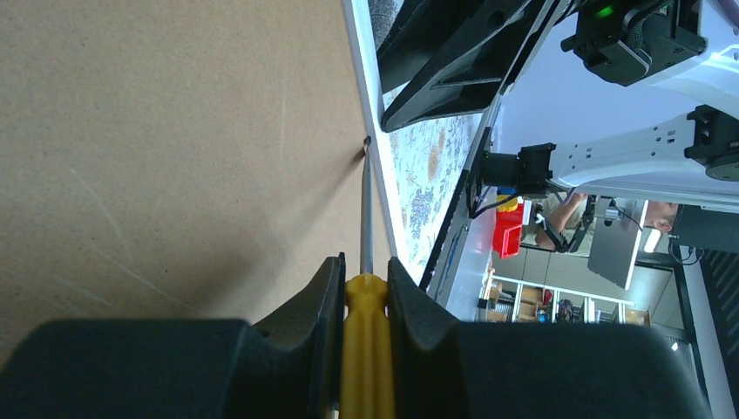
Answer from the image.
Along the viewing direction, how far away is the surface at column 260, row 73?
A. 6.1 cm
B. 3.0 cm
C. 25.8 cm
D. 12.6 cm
D.

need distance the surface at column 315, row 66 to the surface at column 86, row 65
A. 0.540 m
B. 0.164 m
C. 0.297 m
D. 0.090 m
D.

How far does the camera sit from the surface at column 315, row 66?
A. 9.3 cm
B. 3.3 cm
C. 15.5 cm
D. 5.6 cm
C.

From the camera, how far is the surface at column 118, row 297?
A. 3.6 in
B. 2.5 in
A.

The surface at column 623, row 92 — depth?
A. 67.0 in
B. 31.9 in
B.

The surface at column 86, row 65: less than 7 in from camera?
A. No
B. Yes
B.

